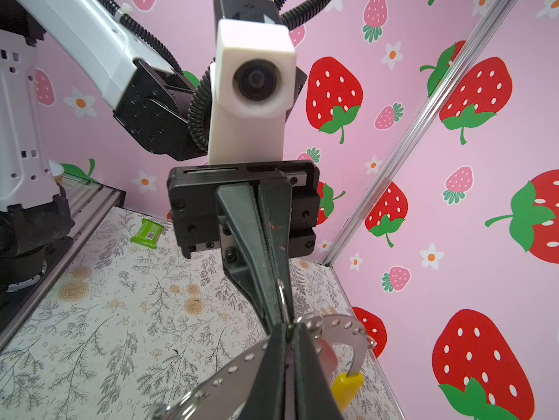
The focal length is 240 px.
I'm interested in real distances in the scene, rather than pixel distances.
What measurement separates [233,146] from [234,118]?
2.1cm

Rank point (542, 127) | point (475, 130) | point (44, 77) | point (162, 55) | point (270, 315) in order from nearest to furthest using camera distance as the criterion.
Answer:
1. point (270, 315)
2. point (162, 55)
3. point (542, 127)
4. point (44, 77)
5. point (475, 130)

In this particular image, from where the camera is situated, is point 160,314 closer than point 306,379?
No

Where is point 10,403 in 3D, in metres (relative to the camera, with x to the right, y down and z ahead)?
(-0.321, 0.216, 0.302)

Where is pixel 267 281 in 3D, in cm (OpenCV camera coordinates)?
(-0.5, 3.1, 11.1)

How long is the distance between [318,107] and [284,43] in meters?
0.619

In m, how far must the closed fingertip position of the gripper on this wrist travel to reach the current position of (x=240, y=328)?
0.472

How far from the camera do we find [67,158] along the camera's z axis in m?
0.629

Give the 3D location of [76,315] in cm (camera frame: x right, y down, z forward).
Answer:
(-32.9, 16.1, 40.2)

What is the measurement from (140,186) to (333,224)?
64.2 cm

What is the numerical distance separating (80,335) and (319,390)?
0.472 metres

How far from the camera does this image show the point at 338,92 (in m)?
0.658

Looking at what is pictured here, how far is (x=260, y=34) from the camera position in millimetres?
96

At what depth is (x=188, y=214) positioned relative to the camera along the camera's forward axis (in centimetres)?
14.6

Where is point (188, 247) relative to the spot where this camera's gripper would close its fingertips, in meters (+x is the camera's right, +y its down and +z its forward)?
(-0.068, -0.024, 0.077)

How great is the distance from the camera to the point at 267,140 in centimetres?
15.2

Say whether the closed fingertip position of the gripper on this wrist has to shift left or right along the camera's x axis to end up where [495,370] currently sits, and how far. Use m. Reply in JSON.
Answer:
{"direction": "right", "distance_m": 0.410}

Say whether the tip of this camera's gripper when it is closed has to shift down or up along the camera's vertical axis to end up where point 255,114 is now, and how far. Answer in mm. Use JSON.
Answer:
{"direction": "up", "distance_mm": 92}

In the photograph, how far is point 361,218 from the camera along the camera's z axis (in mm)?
857

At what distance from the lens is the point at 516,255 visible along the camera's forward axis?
0.454 metres

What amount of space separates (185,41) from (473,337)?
2.888 ft

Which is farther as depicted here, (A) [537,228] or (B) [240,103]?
(A) [537,228]

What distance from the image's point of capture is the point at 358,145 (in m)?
0.746

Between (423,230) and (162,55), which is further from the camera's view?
(423,230)

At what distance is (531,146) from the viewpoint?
47.8 centimetres

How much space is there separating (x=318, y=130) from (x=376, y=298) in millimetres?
511

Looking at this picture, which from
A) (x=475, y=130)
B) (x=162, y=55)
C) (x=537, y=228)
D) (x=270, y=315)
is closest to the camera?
(x=270, y=315)
